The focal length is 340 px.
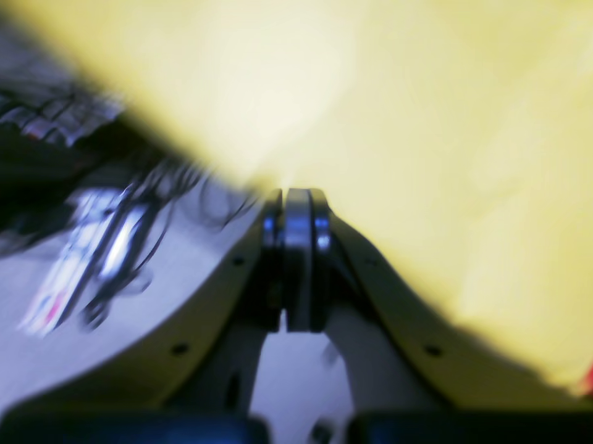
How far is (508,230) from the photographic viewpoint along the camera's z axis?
0.710 ft

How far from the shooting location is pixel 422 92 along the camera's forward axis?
0.188 meters

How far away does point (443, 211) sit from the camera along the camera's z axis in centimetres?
20.2

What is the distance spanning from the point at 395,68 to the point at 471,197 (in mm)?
90

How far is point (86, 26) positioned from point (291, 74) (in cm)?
9.4

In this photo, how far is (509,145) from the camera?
208 mm

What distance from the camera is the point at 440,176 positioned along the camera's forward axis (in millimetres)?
198

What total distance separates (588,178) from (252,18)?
0.243 m

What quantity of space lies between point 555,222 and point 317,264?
0.217m

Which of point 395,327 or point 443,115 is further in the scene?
point 443,115

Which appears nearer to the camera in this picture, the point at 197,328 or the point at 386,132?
the point at 197,328

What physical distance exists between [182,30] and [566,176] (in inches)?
9.89

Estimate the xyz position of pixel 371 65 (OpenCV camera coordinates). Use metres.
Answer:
(0.040, -0.083, 0.178)

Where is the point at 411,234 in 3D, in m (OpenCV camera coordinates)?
(0.067, 0.007, 0.198)

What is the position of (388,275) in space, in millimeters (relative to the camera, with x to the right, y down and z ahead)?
(22, 13, 81)

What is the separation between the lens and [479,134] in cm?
20.1

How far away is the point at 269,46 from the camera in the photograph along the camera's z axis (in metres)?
0.170

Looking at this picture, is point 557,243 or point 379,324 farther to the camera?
point 557,243

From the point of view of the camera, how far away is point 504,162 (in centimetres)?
20.9

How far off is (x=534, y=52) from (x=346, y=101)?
0.447 feet

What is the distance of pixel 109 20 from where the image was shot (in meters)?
0.151
